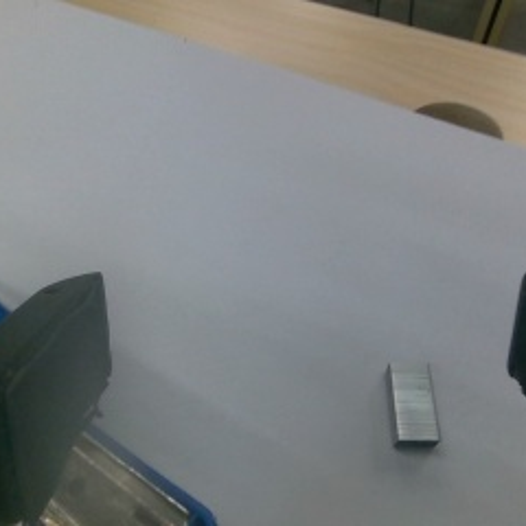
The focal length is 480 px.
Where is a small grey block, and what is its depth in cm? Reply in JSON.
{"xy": [413, 421], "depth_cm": 14.2}
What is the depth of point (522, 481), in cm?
13.7
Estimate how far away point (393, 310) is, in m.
0.169
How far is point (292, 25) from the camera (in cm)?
30.9
